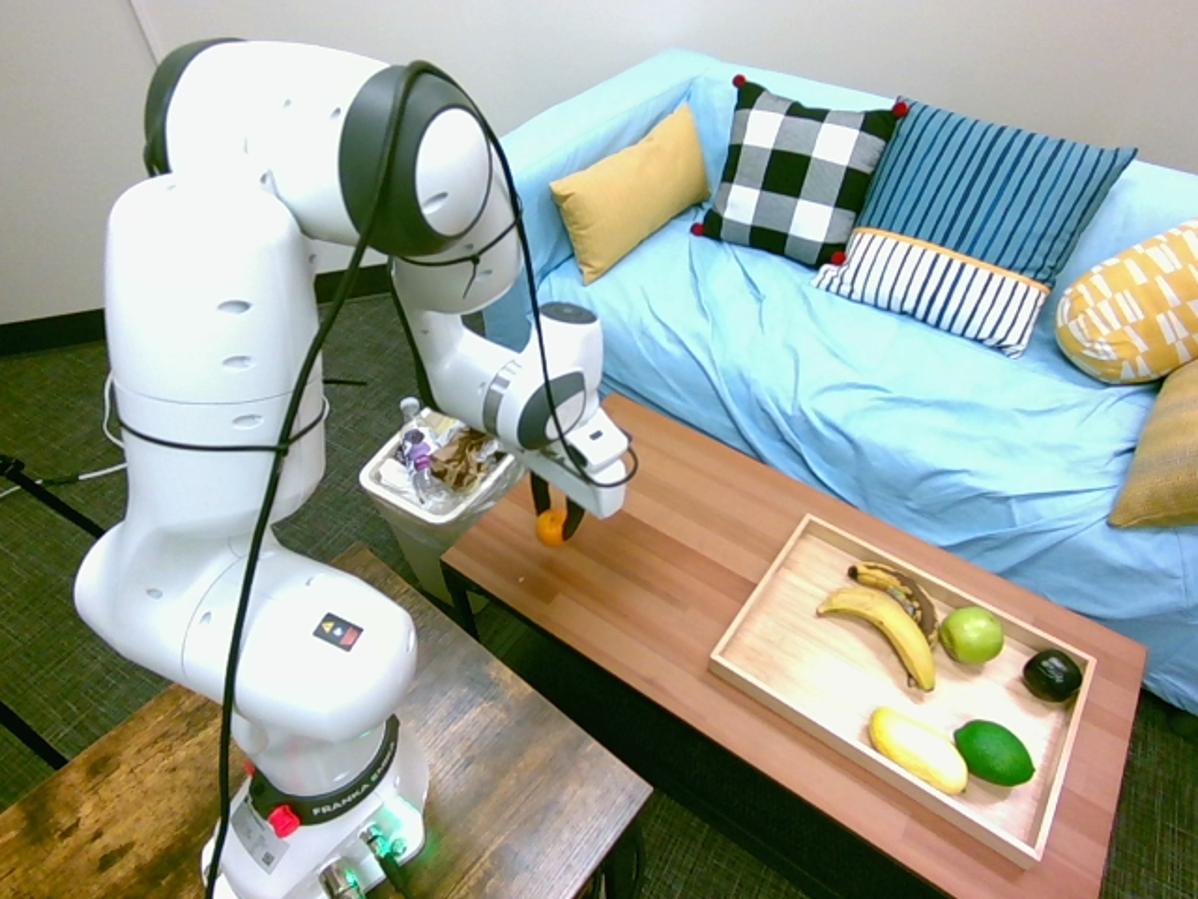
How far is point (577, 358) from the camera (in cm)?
83.9
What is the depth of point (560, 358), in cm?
82.4
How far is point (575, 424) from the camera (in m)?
0.839
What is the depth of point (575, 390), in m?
0.821
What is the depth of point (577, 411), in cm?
83.0
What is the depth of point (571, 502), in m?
1.011
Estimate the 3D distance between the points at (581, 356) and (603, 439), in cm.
12.7
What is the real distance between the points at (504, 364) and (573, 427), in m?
0.103
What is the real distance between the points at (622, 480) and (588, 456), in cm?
6.7
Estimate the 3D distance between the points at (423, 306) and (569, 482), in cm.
36.1
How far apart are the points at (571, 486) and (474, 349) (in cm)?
23.8
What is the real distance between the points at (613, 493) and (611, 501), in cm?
1.1
